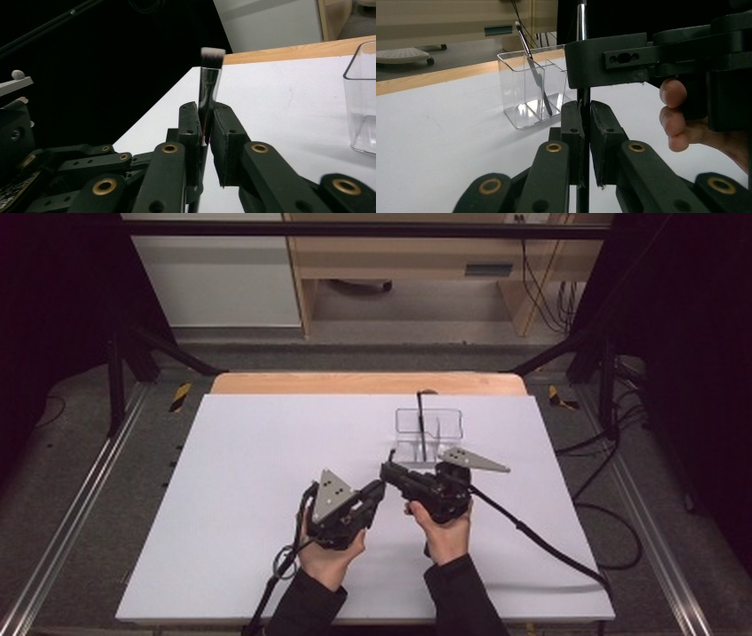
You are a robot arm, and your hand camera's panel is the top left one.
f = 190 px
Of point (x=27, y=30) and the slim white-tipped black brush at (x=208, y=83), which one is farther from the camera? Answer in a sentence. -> Between the slim white-tipped black brush at (x=208, y=83) and point (x=27, y=30), the object deeper in the scene is point (x=27, y=30).
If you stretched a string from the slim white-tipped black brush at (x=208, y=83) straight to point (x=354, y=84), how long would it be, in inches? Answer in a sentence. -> Measured point to point, the slim white-tipped black brush at (x=208, y=83) and point (x=354, y=84) are 6.0 inches apart.
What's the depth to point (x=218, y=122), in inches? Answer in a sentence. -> Measured from the camera, point (x=218, y=122) is 3.5 inches away.
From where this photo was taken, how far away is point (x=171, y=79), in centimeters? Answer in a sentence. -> The camera sees point (x=171, y=79) at a depth of 150.4 centimeters.
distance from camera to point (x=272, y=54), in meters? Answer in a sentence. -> Point (x=272, y=54) sits 0.496 meters from the camera.
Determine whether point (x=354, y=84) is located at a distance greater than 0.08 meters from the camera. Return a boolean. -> true
